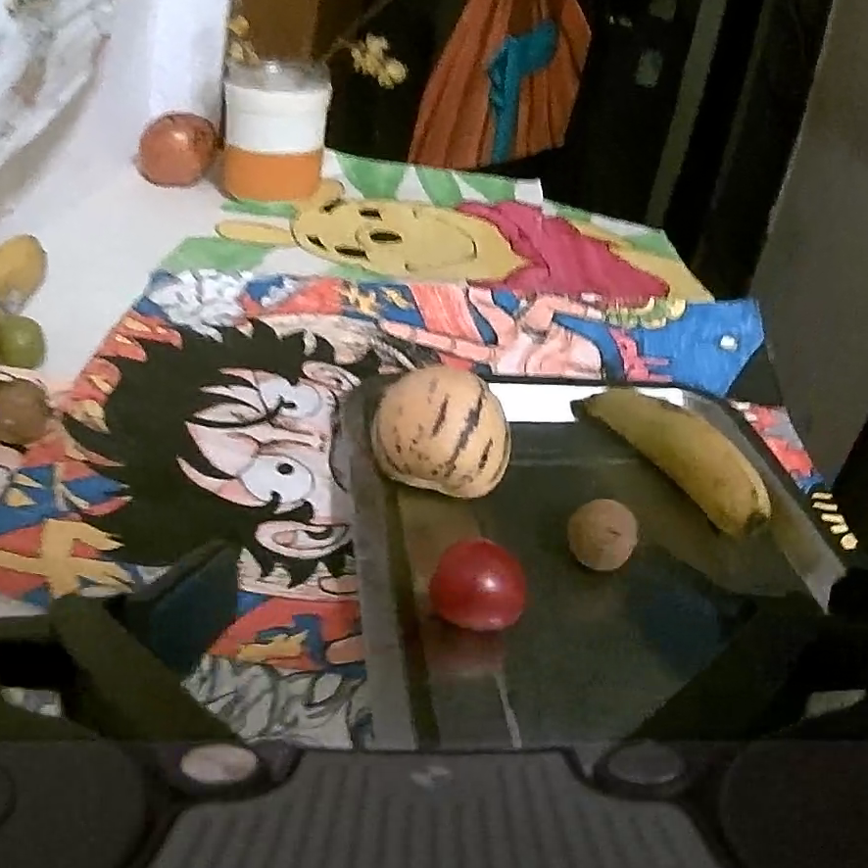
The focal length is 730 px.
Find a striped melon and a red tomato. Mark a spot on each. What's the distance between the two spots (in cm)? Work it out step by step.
Striped melon: at (441, 441), depth ≈ 26.8 cm
Red tomato: at (477, 583), depth ≈ 22.8 cm
Offset across the image ≈ 4.4 cm
Depth offset = 26.8 - 22.8 = 4.0 cm
Straight-line distance = √(offset across the image² + depth offset²) = √(4.4² + 4.0²) = 5.9 cm
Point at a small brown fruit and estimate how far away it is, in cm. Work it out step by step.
Pixel: (602, 532)
Opposite edges: (566, 536), (639, 536)
Apparent size = 639 - 566 = 73 px
Real size ≈ 2.9 cm
Depth = focal length × real size / apparent size = 730 × 2.9 / 73 = 29.0 cm
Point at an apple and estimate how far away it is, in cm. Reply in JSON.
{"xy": [176, 147], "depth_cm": 54.1}
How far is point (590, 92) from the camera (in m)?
1.441
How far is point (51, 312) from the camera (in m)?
0.369
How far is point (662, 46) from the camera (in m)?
1.841
